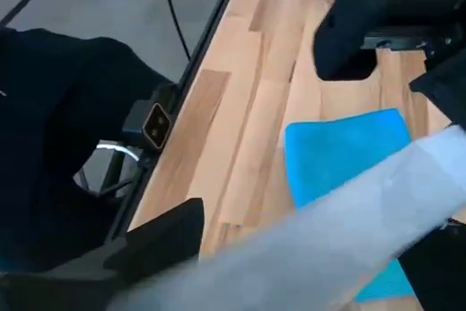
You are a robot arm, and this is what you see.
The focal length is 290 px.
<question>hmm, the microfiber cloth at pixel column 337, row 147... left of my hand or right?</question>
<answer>right</answer>
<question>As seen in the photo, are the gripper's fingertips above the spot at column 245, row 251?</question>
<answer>yes</answer>
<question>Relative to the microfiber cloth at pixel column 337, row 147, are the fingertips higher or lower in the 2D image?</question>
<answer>lower</answer>
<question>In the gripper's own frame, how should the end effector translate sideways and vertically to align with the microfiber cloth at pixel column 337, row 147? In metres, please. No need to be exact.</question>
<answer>right 0.06 metres / down 0.05 metres</answer>
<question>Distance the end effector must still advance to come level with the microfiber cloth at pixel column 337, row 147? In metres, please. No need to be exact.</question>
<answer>approximately 0.22 metres</answer>
